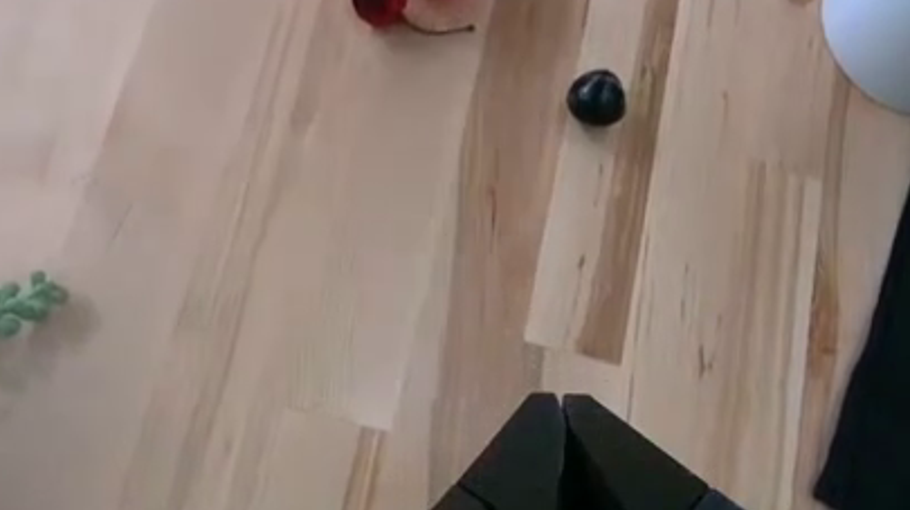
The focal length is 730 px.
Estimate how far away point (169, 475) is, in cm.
26.1
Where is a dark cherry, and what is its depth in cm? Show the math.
Pixel: (598, 95)
Endpoints: (567, 98), (625, 98)
Size in pixels = 625 - 567 = 58 px
Real size ≈ 2.5 cm
Distance from the camera = focal length * real size / size in pixels = 730 * 2.5 / 58 = 31.5 cm
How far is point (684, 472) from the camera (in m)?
0.078
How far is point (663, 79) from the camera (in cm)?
34.5
